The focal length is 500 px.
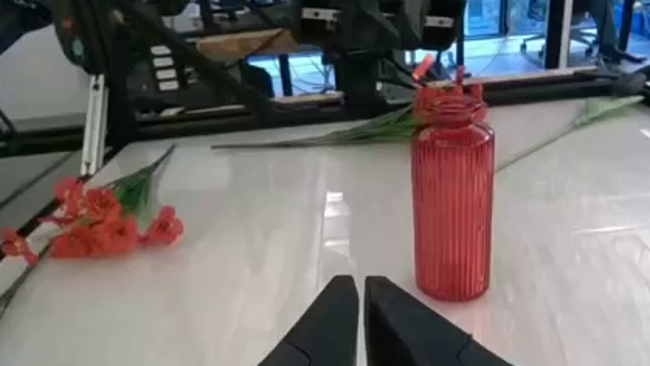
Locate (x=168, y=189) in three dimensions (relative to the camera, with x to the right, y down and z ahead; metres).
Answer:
(-0.184, 0.009, 0.586)

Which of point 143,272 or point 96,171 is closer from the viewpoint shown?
point 143,272

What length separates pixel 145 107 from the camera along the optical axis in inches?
31.23

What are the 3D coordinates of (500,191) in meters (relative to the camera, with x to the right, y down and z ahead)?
(0.171, 0.009, 0.490)

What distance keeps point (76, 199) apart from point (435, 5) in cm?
41.7

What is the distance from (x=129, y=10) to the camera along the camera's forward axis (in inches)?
28.29

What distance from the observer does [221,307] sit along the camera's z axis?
367 millimetres

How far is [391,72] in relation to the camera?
73.8 cm

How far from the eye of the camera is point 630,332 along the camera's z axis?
0.300 metres

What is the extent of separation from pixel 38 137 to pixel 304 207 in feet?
1.876

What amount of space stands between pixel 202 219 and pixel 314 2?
0.810 feet

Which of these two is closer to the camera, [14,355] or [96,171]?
[14,355]

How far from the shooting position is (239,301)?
0.370 meters

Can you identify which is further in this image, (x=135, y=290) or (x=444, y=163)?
(x=135, y=290)

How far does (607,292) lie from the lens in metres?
0.337

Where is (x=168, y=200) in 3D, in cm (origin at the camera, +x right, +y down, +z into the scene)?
(-17.5, 2.1, 55.7)

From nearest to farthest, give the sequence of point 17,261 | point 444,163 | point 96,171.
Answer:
point 444,163, point 17,261, point 96,171

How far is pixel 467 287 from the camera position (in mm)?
339

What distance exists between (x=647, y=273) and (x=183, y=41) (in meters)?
0.634

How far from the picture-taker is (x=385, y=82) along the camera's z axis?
2.405 feet

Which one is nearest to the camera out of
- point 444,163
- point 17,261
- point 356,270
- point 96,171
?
point 444,163

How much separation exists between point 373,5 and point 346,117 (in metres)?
0.248

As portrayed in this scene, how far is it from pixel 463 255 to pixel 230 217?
0.825 feet
